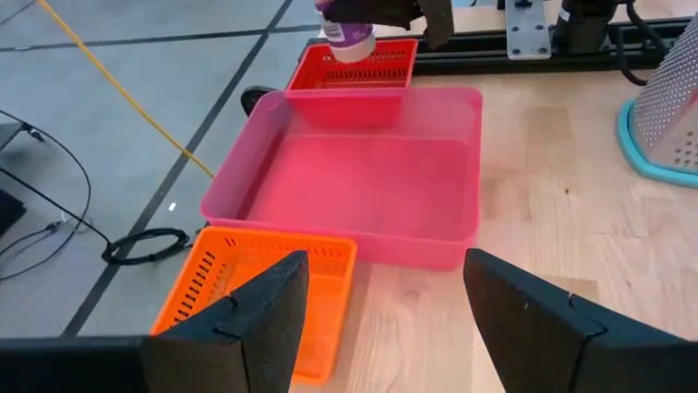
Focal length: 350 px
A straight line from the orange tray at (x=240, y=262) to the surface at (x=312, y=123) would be 7.9 inches long.
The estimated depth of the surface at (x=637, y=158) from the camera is 13.3 inches.
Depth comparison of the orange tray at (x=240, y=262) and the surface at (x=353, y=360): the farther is the orange tray at (x=240, y=262).
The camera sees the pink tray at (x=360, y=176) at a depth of 16.1 inches.
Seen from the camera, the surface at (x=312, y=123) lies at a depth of 18.0 inches.
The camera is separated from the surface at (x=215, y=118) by 77.5 inches.
